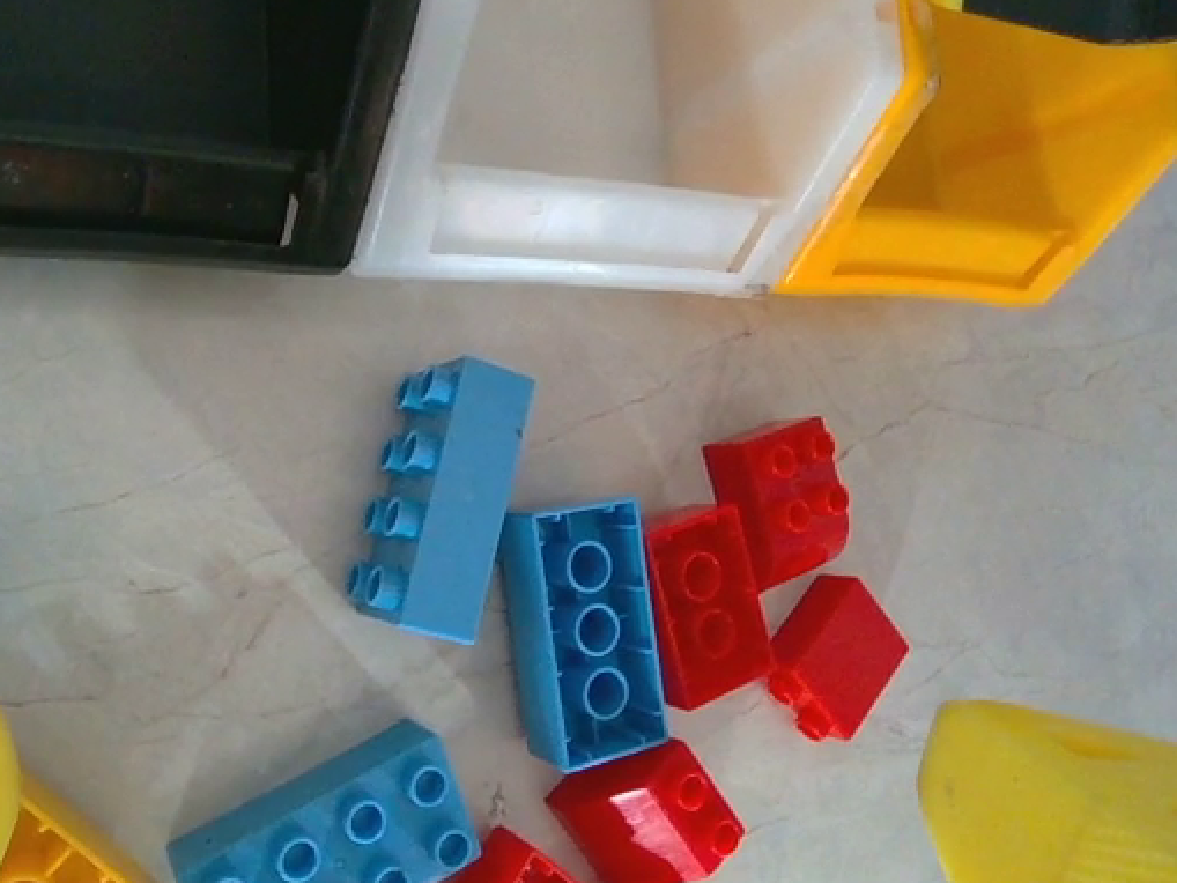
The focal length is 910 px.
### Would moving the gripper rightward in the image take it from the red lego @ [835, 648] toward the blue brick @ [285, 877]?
No.

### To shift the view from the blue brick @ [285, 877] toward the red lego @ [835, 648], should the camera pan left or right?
Right.

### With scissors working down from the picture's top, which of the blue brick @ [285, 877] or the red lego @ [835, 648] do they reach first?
The red lego.

